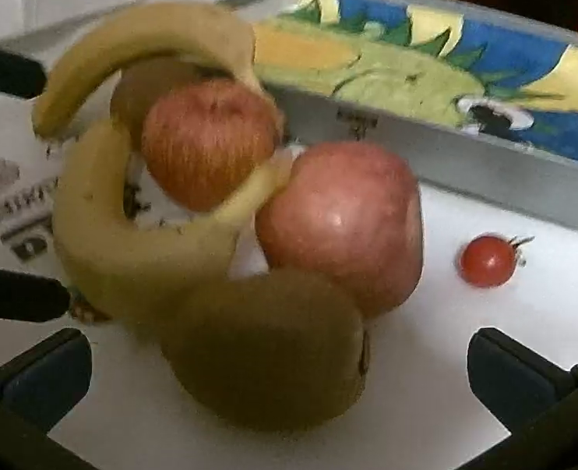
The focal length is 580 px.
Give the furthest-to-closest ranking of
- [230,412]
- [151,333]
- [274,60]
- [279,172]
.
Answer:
1. [274,60]
2. [151,333]
3. [279,172]
4. [230,412]

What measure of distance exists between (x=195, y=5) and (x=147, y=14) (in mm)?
31

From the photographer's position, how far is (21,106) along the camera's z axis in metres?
0.376

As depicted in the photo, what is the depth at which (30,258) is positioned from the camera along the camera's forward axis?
0.257 metres

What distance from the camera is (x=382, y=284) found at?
19.8 centimetres

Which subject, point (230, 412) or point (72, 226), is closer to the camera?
point (230, 412)

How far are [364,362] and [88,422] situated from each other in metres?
0.099

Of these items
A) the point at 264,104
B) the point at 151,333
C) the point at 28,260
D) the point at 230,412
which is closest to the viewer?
the point at 230,412

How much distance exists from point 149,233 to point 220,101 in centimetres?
9.7

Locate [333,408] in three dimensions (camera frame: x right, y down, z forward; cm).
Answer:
(1.4, 5.4, 17.6)

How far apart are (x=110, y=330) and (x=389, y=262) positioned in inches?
4.51

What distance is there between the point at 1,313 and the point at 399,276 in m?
0.130

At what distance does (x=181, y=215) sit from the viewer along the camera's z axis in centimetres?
28.8

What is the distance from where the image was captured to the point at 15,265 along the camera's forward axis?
25.2cm

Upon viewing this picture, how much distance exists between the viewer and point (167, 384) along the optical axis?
0.683ft

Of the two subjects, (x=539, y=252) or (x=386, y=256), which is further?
(x=539, y=252)

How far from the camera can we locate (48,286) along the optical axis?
0.164 meters

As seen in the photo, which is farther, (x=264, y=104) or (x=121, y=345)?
(x=264, y=104)

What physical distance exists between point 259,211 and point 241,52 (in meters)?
0.148

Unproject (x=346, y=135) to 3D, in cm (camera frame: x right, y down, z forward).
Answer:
(3.1, -5.4, 31.4)

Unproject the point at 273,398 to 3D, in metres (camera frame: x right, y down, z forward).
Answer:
(-0.005, 0.049, 0.170)

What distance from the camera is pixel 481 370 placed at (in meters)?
0.121

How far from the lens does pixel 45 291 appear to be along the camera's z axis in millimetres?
163
